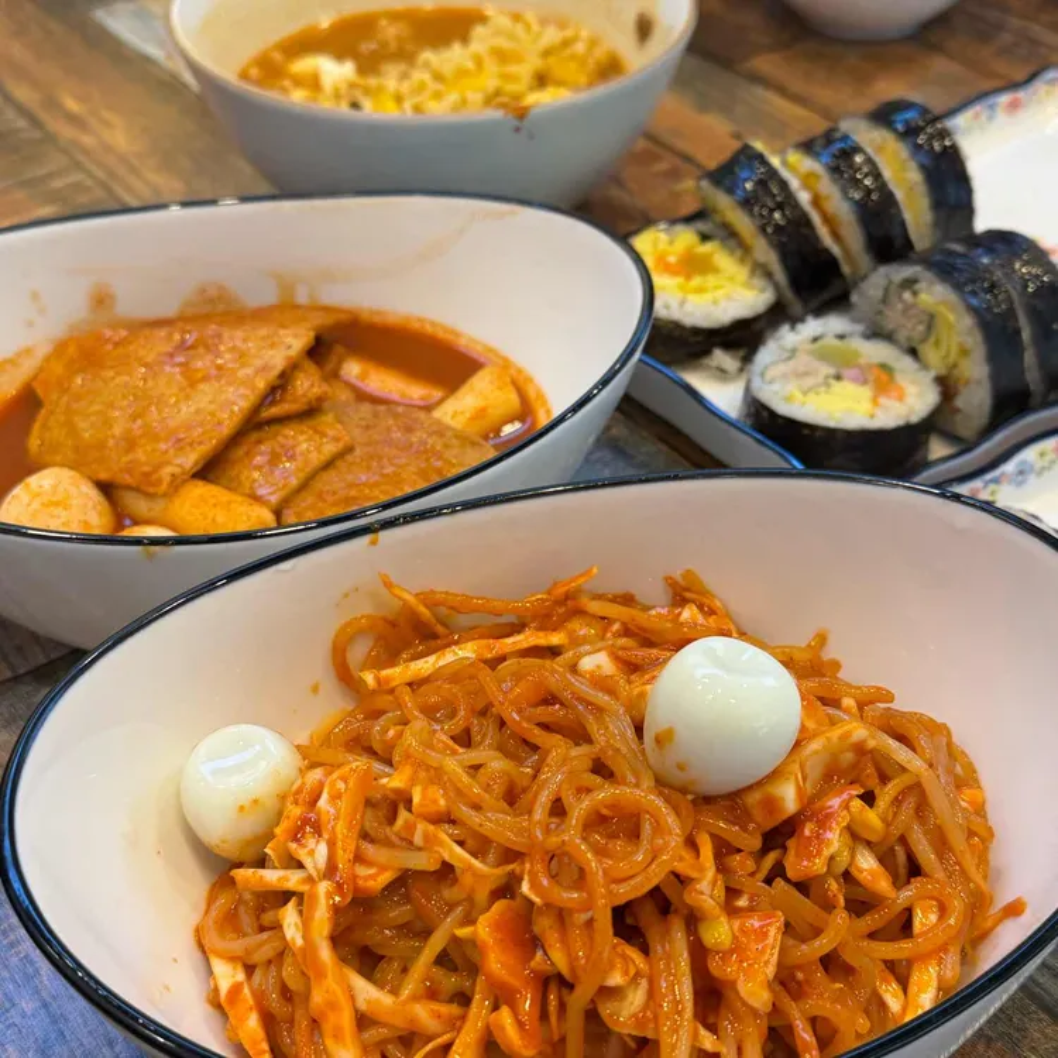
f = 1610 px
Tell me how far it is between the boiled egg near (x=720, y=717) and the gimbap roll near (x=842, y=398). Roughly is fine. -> The straight-line distance between the boiled egg near (x=720, y=717) and the gimbap roll near (x=842, y=398) is 6 in.
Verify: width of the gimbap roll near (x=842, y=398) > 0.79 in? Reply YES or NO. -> YES
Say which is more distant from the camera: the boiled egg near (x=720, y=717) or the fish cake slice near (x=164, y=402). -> In terms of distance to the camera, between the boiled egg near (x=720, y=717) and the fish cake slice near (x=164, y=402) the larger belongs to the fish cake slice.
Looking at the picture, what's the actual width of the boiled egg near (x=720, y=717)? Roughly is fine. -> For the boiled egg near (x=720, y=717), the width is 1 in.
